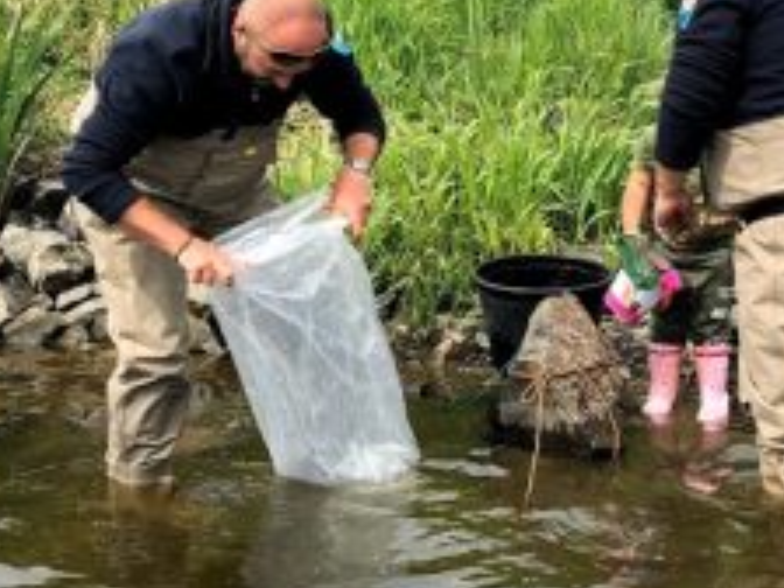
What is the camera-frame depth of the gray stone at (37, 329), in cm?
572.7
